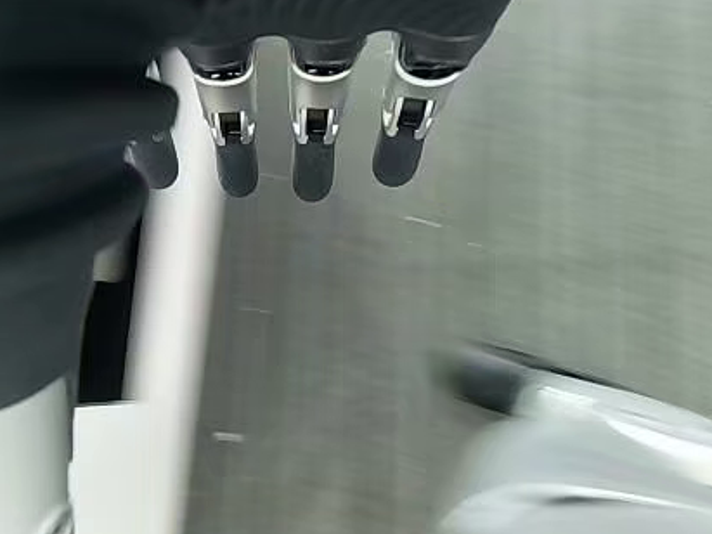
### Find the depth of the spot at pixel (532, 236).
64.0 centimeters

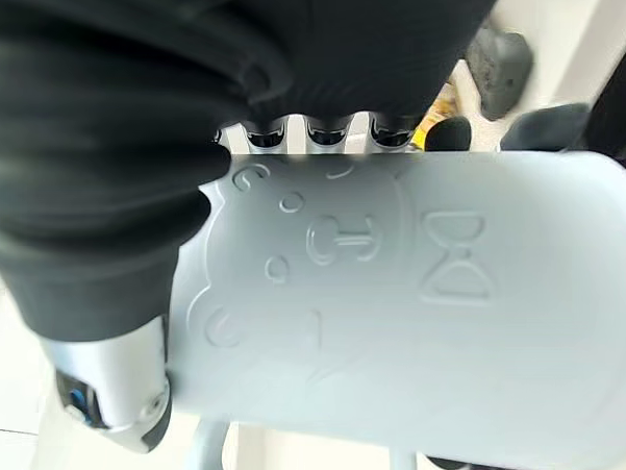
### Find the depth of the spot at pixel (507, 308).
7.3 centimeters

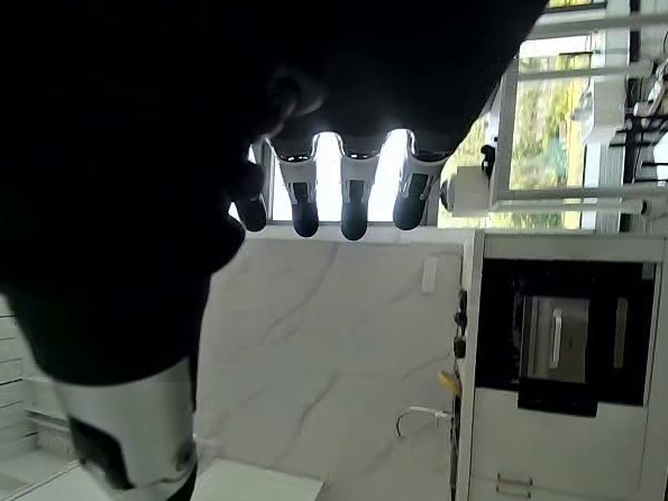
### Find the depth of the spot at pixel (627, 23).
132.5 centimeters

